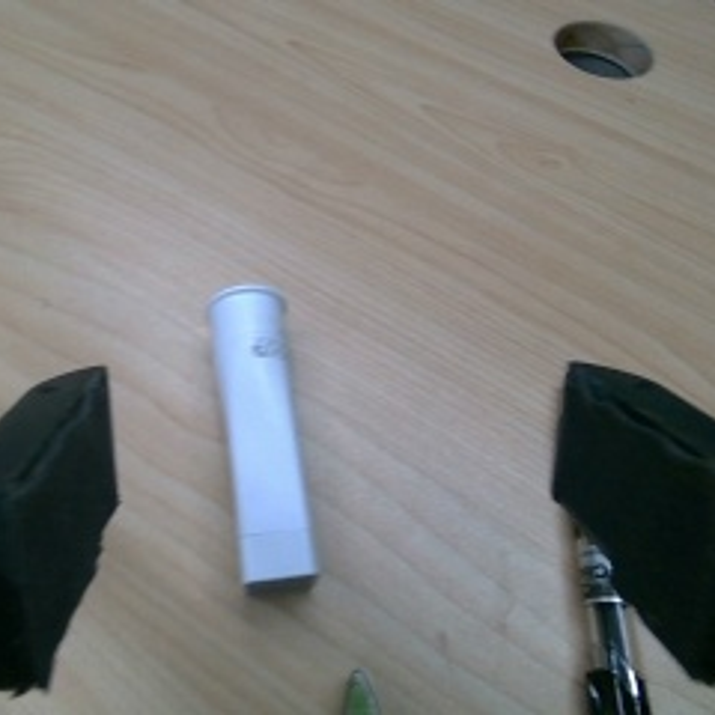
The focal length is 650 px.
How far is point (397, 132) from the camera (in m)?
0.282
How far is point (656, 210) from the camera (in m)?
0.263
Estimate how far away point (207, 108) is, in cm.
28.5
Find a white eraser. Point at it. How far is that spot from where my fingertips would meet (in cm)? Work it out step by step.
Where the fingertips would meet: pixel (330, 395), depth ≈ 11.2 cm
White eraser: pixel (245, 305), depth ≈ 19.8 cm
Forward = object depth - fingertip depth = 19.8 - 11.2 = 8.6 cm
Right of the fingertips ≈ -1.9 cm
Down from the fingertips ≈ -2.2 cm
Total distance = sqrt(forward^2 + right^2 + down^2) = sqrt(8.6^2 + (-1.9)^2 + (-2.2)^2) = 9.1 cm
